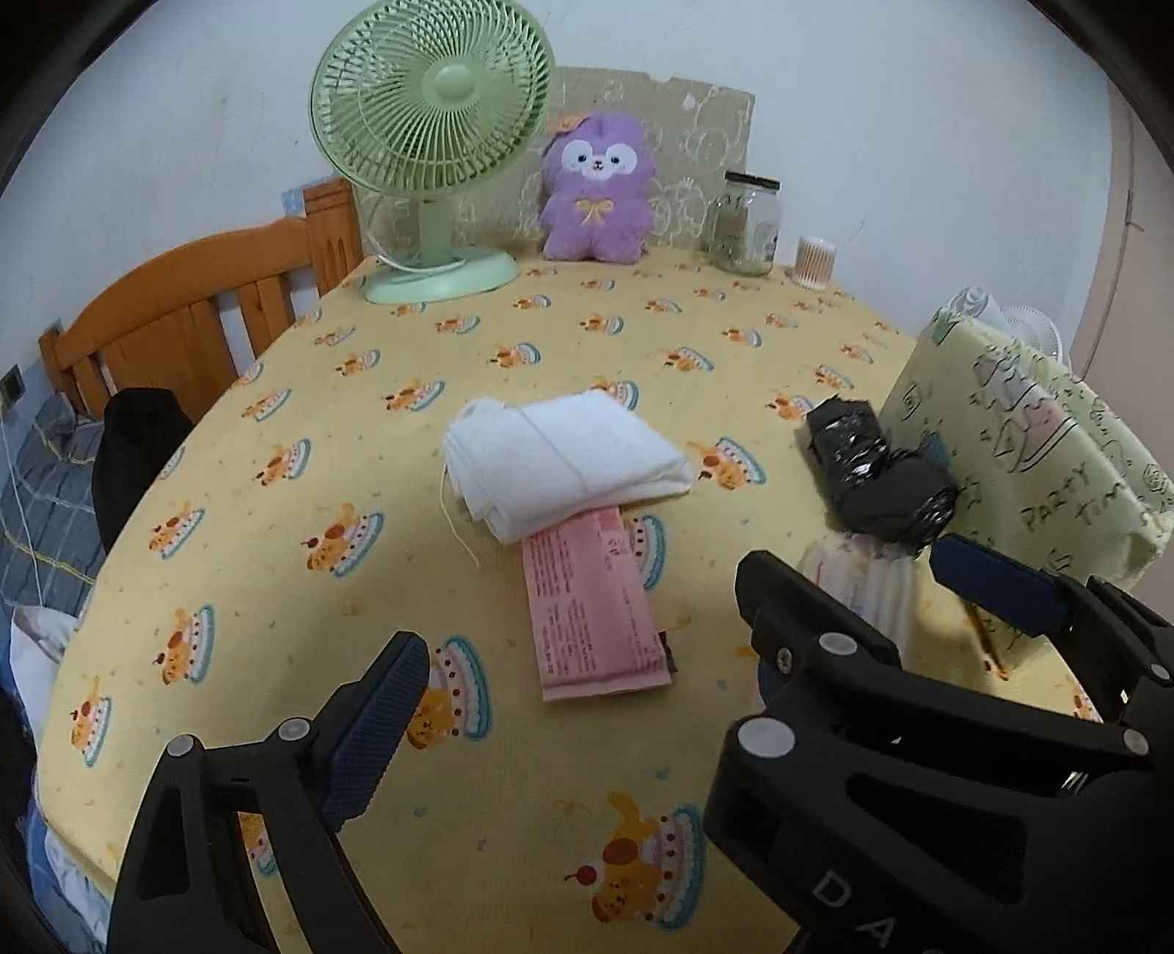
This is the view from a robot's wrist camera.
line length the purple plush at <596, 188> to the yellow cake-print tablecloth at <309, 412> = 41.4cm
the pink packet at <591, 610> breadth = 3.9cm
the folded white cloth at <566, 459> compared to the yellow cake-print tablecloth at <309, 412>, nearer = the folded white cloth
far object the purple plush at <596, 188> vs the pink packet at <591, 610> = the purple plush
